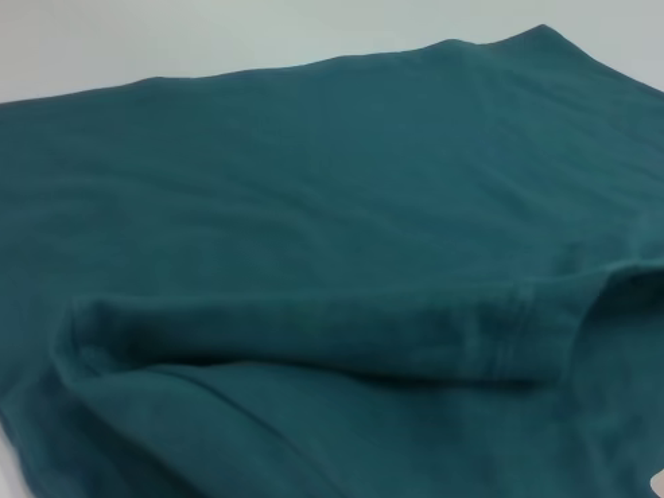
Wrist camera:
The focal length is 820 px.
(1) Calculate the distance from pixel (186, 182) to pixel (585, 251). Give it in meters. Answer in a sentence.
Solution: Measured point to point, pixel (186, 182) and pixel (585, 251) are 0.202 metres apart.
(2) Distance of the shirt seen at (311, 194) from the lens? Give it in meters. Answer in a sentence.
Solution: The depth of the shirt seen at (311, 194) is 0.428 metres.
(3) What's the depth to pixel (105, 67)? Give it in meters. Answer in a sentence.
Solution: In this image, the depth of pixel (105, 67) is roughly 0.533 metres.
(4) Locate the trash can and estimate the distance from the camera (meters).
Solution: This photo doesn't show any trash can.
